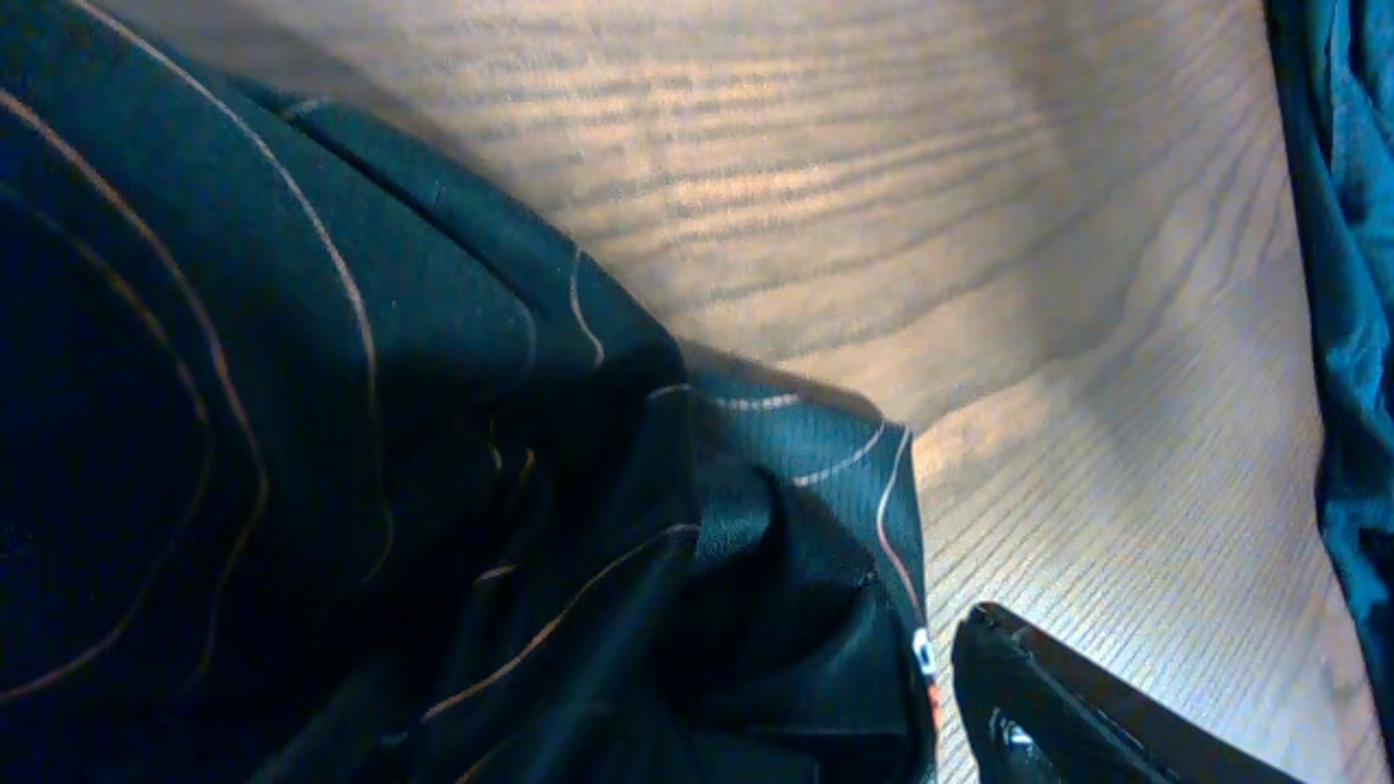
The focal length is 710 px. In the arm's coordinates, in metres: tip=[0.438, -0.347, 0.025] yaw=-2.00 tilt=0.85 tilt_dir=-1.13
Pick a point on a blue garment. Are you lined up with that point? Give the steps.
Blue garment: at (1329, 181)
Spot straight below the gripper: (589, 613)
Gap right in the image ≈ 0.391 m
Gap up in the image ≈ 0.180 m
Image right, in the arm's axes = (cos(yaw), sin(yaw)) = (cos(-2.00), sin(-2.00)) = (-0.416, -0.909)
Image up, in the arm's axes = (-sin(yaw), cos(yaw)) = (0.909, -0.416)
Move = gap right × image right + gap up × image up = 0.391 × (-0.416, -0.909) + 0.180 × (0.909, -0.416) = (0.001, -0.430) m
Goal = tip + move = (0.438, -0.347) + (0.001, -0.430) = (0.439, -0.777) m
Distance to move = √(0.001² + (-0.430)²) = 0.430 m
Lined up (within 0.02 m)? 0.430 ≥ 0.02, so no
